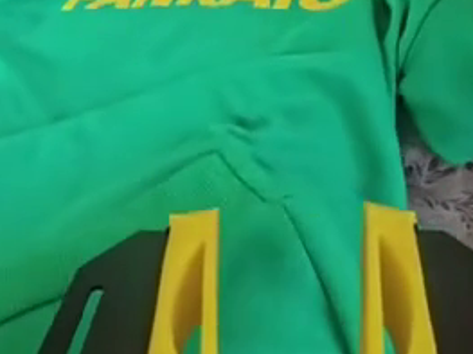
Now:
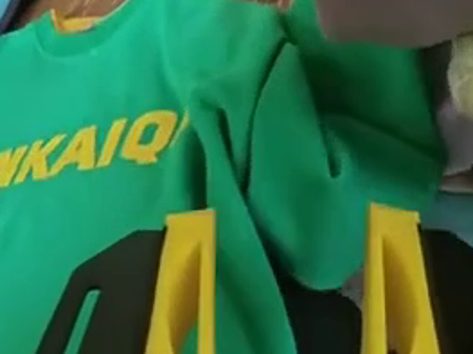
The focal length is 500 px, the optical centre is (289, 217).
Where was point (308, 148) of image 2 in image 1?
out of view
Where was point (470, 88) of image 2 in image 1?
out of view
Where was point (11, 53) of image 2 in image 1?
out of view
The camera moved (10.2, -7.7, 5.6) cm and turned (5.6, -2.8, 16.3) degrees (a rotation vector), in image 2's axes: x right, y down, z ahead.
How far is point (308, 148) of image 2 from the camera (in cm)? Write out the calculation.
Match in image 1: out of view, so can't triangulate
Depth by eye ≈ 25.4 cm
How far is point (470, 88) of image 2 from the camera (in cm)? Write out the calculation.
Match in image 1: out of view, so can't triangulate
Depth by eye ≈ 18.1 cm
